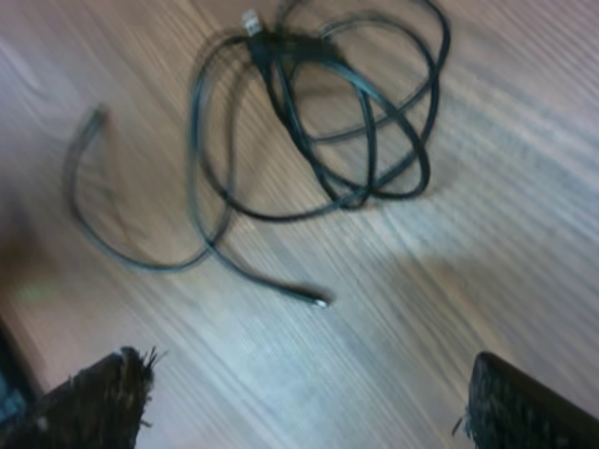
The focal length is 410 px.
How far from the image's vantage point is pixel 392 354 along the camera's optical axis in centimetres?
26.8

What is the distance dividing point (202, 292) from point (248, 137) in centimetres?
12.8

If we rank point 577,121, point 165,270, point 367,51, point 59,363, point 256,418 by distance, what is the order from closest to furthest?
1. point 577,121
2. point 367,51
3. point 256,418
4. point 165,270
5. point 59,363

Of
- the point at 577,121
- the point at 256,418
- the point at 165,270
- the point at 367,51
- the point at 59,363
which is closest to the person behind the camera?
the point at 577,121

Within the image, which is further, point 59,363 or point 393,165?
point 59,363

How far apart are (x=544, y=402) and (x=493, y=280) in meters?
0.191

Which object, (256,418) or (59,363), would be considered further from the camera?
(59,363)

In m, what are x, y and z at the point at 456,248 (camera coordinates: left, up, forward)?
(-0.098, -0.015, 0.250)

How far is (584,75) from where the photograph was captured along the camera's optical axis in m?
0.220

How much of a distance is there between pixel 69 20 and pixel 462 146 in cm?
36.7

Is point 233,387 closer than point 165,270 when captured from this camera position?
Yes

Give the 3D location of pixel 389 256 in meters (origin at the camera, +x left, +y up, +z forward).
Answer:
(-0.060, -0.021, 0.267)

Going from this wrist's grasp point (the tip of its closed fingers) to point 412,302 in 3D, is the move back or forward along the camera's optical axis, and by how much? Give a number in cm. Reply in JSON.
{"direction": "forward", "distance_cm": 16.7}

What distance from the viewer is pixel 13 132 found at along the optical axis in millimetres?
412

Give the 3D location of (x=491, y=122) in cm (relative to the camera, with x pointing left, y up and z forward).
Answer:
(-11.6, 6.2, 24.0)

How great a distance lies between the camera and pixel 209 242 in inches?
12.66

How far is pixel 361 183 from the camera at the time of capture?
27.3 cm

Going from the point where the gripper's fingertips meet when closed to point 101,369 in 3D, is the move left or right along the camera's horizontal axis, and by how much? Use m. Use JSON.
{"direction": "left", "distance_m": 0.042}

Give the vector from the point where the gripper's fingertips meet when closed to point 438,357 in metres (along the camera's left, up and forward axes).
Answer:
(-0.086, -0.051, 0.161)

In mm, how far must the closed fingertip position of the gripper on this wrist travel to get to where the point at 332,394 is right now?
210

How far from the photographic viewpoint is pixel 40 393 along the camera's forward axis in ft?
1.340

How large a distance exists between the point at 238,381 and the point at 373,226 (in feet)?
0.527

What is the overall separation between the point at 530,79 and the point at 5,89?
18.57 inches

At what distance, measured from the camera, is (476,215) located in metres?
0.245

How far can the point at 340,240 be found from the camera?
0.280m

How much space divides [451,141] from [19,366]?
456 millimetres

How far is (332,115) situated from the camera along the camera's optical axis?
0.280m
